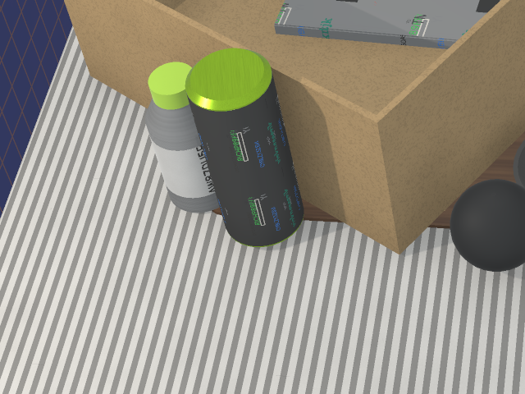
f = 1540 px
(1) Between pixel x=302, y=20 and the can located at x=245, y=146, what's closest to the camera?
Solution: The can located at x=245, y=146
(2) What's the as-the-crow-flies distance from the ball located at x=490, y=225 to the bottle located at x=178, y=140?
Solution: About 207mm
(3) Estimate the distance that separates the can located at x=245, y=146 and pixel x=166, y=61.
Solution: About 136mm
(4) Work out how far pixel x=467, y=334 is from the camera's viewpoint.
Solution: About 934mm
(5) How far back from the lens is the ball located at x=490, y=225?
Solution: About 919mm
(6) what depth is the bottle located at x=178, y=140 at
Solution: About 985mm
